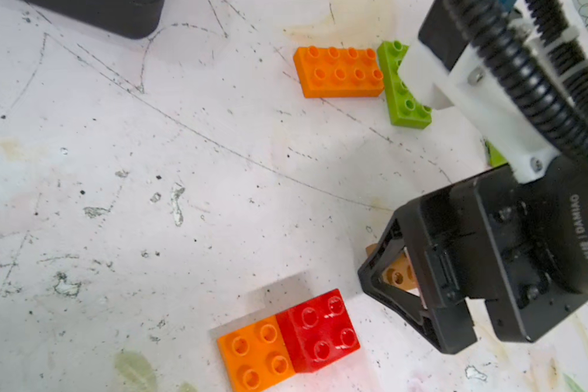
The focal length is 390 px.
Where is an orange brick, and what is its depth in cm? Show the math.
Pixel: (336, 70)
Opposite edges: (338, 48), (339, 96)
Size in pixels = √((339 − 338)² + (96 − 48)²) = 48 px
Physical size ≈ 3.1 cm
Depth = focal length × physical size / size in pixels = 390 × 3.1 / 48 = 25.2 cm
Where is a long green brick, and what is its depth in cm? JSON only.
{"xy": [410, 117], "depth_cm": 29.0}
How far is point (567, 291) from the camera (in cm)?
16.7
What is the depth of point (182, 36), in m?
0.247
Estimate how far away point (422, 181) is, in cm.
29.2
